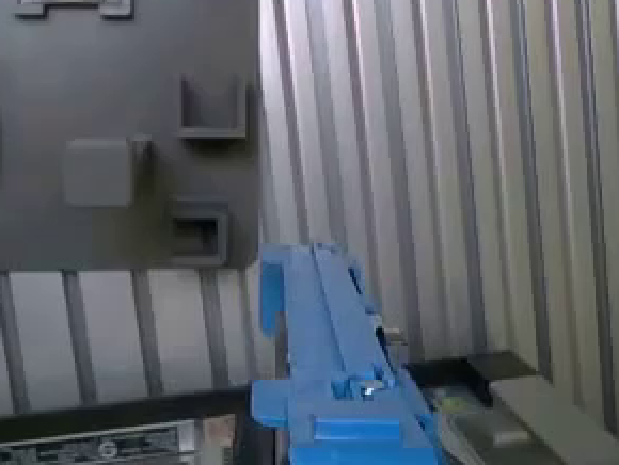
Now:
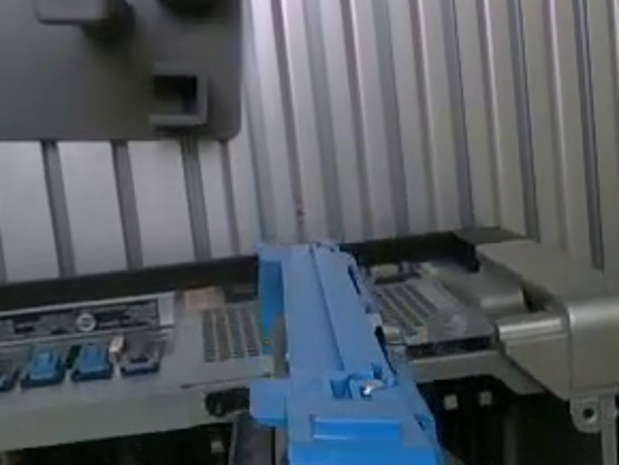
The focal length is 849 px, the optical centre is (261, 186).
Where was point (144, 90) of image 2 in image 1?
[164, 227]
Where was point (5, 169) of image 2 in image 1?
[26, 298]
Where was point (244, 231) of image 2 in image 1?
[261, 358]
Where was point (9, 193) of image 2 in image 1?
[31, 320]
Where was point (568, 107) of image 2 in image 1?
[578, 232]
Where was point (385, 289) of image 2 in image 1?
hidden
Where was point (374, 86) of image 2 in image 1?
[388, 214]
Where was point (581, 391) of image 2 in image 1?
out of view
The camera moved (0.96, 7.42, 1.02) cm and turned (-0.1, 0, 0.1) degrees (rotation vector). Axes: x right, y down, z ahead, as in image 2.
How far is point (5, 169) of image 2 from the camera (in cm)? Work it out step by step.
Same point in image 1: (26, 298)
Lens distortion: small
With the camera's turn undone = (26, 298) rotated by (0.1, 0, -0.1) degrees = (26, 297)
Disparity in y = 297 - 169 = 128 px
Pixels from centre = 297 - 186 = 111 px
Depth = (focal length * move down - pixels from centre * move ahead) / disparity = (849 * 7.42 - 111 * 1.02) / 128 = (6299.58 - 113.22) / 128 = 6186.36 / 128 = 48.3 cm
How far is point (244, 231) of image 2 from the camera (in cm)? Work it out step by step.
Same point in image 1: (261, 358)
Lens distortion: small
With the camera's turn undone = (261, 358) rotated by (0.1, 0, -0.1) degrees = (261, 356)
Disparity in y = 356 - 231 = 125 px
Pixels from centre = 356 - 186 = 170 px
Depth = (focal length * move down - pixels from centre * move ahead) / disparity = (849 * 7.42 - 170 * 1.02) / 125 = (6299.58 - 173.4) / 125 = 6126.18 / 125 = 49.0 cm
